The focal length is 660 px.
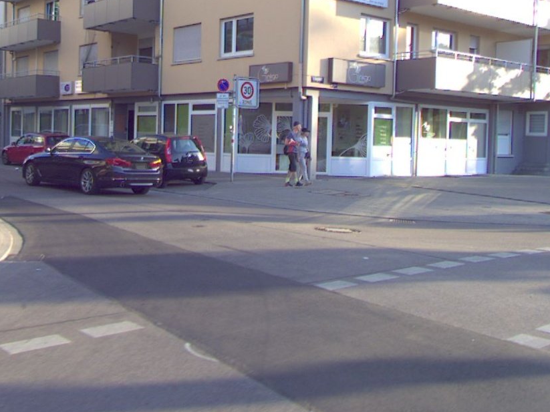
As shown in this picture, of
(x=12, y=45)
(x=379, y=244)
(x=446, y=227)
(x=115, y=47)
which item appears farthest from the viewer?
(x=12, y=45)

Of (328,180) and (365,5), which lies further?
(365,5)

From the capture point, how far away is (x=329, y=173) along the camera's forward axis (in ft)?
75.9

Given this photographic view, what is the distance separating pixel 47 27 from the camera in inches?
1242

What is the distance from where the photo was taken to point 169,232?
1050cm

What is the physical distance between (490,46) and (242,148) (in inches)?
455

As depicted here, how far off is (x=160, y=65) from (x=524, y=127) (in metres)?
15.9

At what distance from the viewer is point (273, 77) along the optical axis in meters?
21.6

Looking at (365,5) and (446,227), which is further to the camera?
(365,5)

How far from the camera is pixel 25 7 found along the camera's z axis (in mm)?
35242

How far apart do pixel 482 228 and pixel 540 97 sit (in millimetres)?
19668

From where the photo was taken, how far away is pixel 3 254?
27.4 ft

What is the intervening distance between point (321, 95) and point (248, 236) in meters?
14.3

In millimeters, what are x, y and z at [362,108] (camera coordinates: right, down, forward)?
(3160, -3525, 25534)

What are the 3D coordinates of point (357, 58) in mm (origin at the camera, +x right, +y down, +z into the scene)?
(2617, -4666, 22240)

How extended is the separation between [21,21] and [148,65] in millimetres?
11007

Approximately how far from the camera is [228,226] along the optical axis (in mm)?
11084

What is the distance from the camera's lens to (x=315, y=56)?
21.1 metres

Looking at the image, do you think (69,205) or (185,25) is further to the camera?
(185,25)

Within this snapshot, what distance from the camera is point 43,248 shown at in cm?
890

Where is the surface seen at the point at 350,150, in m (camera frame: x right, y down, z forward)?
(2.54, -1.89, 23.98)

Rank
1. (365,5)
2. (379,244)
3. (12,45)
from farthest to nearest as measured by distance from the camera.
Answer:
(12,45), (365,5), (379,244)

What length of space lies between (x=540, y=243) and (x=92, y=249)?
21.7 feet
